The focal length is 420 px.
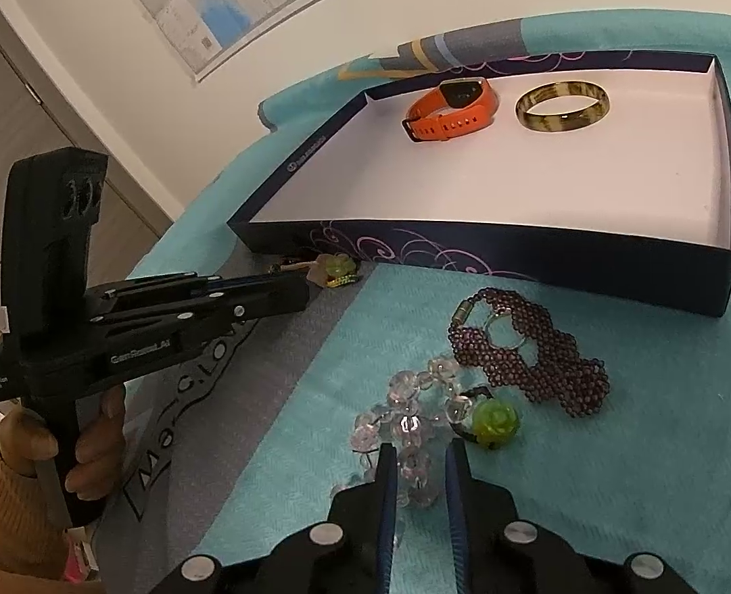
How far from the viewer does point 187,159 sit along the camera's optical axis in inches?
39.65

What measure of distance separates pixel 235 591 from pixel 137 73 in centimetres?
106.5

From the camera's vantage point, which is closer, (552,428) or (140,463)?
(552,428)

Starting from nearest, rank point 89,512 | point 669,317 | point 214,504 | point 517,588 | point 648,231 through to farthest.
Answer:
point 517,588
point 669,317
point 648,231
point 214,504
point 89,512

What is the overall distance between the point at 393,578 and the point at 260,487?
0.075 m

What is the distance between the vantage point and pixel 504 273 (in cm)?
16.1

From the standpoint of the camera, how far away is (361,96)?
1.169 ft

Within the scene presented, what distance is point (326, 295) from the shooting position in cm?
22.1

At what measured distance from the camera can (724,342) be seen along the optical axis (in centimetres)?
9.6

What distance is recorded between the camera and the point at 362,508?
85mm

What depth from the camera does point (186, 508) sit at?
0.173m

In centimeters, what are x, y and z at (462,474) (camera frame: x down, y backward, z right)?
(4.4, -9.4, 2.4)

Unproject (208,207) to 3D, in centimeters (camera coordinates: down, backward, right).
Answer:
(-11.1, -46.9, -19.0)

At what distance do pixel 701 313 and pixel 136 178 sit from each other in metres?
1.536

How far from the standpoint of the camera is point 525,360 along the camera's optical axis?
0.443 ft

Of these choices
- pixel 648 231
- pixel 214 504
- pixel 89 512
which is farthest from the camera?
pixel 89 512

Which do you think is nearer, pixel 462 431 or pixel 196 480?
pixel 462 431

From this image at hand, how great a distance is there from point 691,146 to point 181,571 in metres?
0.261

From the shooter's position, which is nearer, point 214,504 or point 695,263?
point 695,263

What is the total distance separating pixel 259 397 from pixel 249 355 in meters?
0.034

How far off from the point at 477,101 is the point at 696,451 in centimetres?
24.2

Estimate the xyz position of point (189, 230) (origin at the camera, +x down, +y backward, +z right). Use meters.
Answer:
(-0.082, -0.452, -0.207)

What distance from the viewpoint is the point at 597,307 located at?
132 mm
